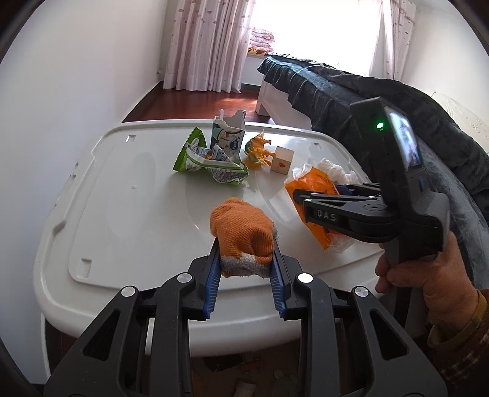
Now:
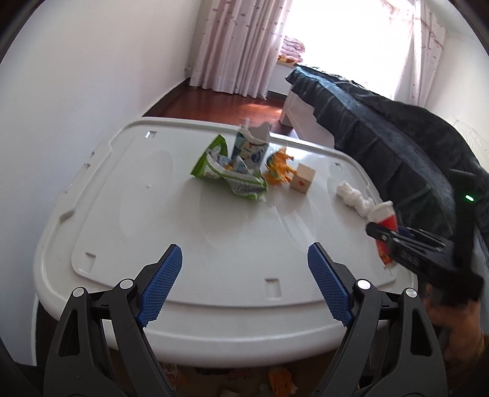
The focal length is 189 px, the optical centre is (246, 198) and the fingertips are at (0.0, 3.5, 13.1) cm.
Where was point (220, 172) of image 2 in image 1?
[201, 163]
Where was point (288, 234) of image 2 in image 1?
[275, 215]
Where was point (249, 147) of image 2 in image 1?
[226, 136]
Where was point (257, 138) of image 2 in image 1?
[232, 126]
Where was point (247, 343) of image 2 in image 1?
[247, 324]
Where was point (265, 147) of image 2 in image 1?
[241, 134]
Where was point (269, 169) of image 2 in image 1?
[248, 155]
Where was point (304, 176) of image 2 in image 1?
[284, 157]
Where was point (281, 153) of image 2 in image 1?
[258, 139]
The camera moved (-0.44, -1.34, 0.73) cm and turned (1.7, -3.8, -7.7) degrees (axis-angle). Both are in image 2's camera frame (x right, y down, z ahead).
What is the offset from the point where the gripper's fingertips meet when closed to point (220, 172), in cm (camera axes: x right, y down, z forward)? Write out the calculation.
Same point in image 1: (201, 163)
Lens distortion: small
With the camera's turn undone = (201, 163) rotated by (-1.7, 3.8, 7.7) degrees = (219, 164)
Parallax in y = 164 - 172 = -8 px, too small to triangulate
Depth by eye: about 25.3 cm
Right of the camera = (x - centre x) * depth / focal length = (220 - 246) * 25.3 / 189 = -3.5 cm
Down from the camera = (y - centre y) * depth / focal length = (172 - 198) * 25.3 / 189 = -3.5 cm
From the fingertips = (right, down, depth) - fingertips = (-3.5, -3.5, 25.3) - (0.0, 3.5, 13.1) = (-3.5, -7.0, 12.2) cm
Between the fingers? no
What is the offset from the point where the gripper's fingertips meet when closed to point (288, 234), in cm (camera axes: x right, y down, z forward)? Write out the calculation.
Same point in image 1: (275, 215)
Lens distortion: small
With the camera's turn undone = (275, 215) rotated by (-1.7, 3.8, 7.7) degrees = (285, 226)
Parallax in y = 226 - 234 = -8 px, too small to triangulate
Depth by eye: about 26.0 cm
Right of the camera: about 5.9 cm
Down from the camera: about 5.1 cm
From the fingertips = (right, down, depth) - fingertips = (5.9, 5.1, 26.0) - (0.0, 3.5, 13.1) = (5.9, 1.6, 12.9) cm
Between the fingers? no
